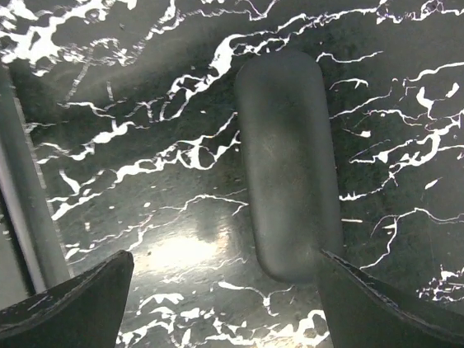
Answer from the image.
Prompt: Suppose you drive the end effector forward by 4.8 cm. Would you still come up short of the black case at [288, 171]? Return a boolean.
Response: True

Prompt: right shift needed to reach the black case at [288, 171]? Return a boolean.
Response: True

